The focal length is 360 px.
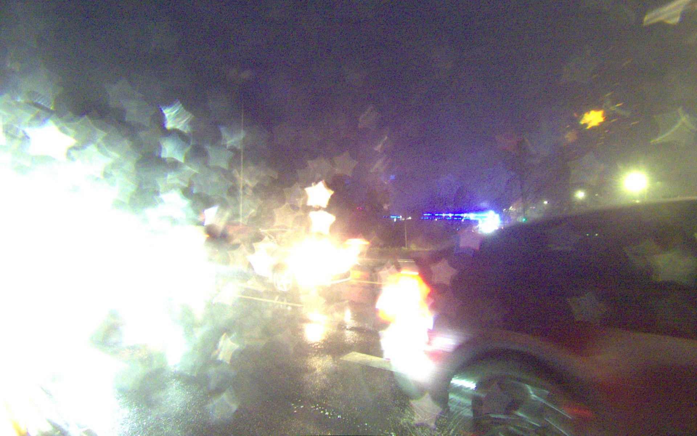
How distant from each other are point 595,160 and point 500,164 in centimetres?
966

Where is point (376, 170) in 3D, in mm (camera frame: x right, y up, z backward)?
(3941, 5189, -41958)

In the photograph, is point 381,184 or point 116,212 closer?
point 381,184

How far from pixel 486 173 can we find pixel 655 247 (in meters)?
30.9

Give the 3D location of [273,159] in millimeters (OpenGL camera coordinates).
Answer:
(-9587, 7706, -50123)

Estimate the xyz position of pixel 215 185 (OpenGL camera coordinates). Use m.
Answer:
(-18.39, 4.30, -52.03)

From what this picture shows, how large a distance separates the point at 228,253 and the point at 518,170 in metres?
27.4

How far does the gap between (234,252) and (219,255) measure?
56cm

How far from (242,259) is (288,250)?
1.32 m

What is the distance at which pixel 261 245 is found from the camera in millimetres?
8112

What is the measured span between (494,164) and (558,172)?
16.3ft

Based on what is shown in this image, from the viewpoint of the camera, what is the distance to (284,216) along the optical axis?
46912mm

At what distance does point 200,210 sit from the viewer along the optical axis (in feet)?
168

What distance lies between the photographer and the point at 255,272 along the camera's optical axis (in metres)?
8.28

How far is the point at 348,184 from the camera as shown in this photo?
44.2m

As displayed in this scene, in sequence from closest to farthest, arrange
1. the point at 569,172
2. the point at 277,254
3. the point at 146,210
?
the point at 277,254
the point at 569,172
the point at 146,210

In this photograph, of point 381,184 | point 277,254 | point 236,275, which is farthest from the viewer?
point 381,184

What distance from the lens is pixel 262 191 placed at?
163ft

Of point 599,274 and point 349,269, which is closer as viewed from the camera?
point 599,274

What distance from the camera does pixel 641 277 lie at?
2.94 metres

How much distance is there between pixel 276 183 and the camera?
50.3 meters

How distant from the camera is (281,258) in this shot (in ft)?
25.4
